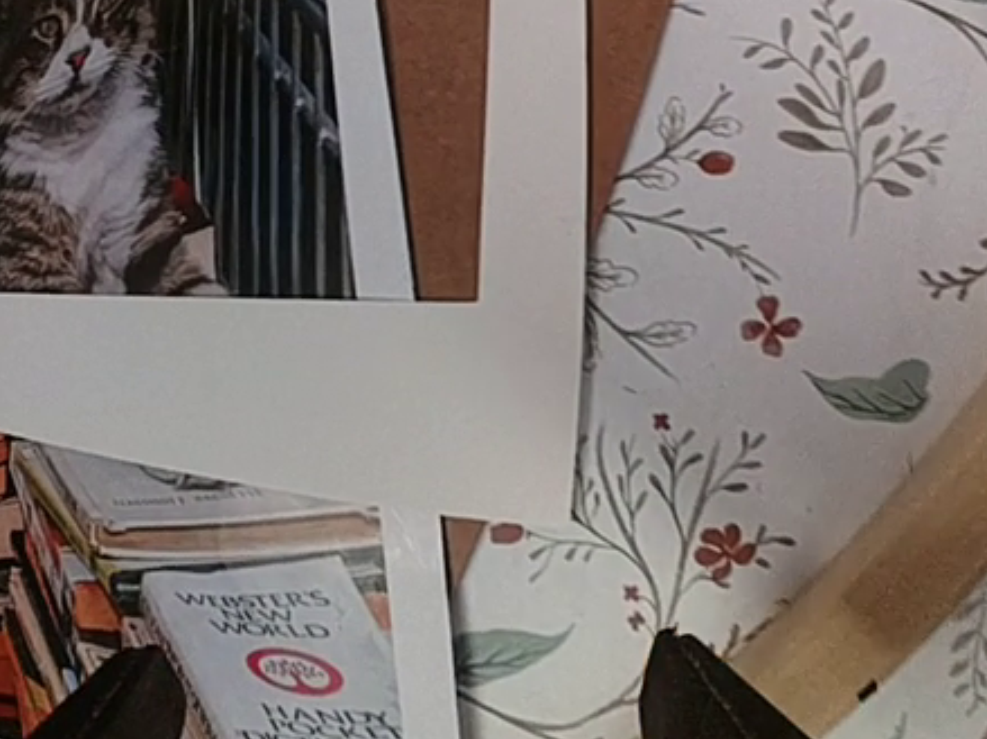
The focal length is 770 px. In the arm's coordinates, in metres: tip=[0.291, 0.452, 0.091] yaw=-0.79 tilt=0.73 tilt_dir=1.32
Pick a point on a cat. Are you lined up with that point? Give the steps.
Cat: pixel (88, 219)
Where the gripper would land, going straight down: (552, 574)
Error right in the image: about -0.145 m
Error up in the image: about 0.104 m
Image right, in the arm's axes = (cos(yaw), sin(yaw)) = (cos(-0.79), sin(-0.79)) = (0.704, -0.710)
Image up, in the arm's axes = (-sin(yaw), cos(yaw)) = (0.710, 0.704)
Move = error right * image right + error up * image up = -0.145 * (0.704, -0.710) + 0.104 * (0.710, 0.704) = (-0.028, 0.176) m
New position = tip + move = (0.291, 0.452) + (-0.028, 0.176) = (0.263, 0.628) m
Distance to move = sqrt((-0.028)^2 + 0.176^2) = 0.178 m
Lined up (within 0.02 m)? 0.178 >= 0.02, so no
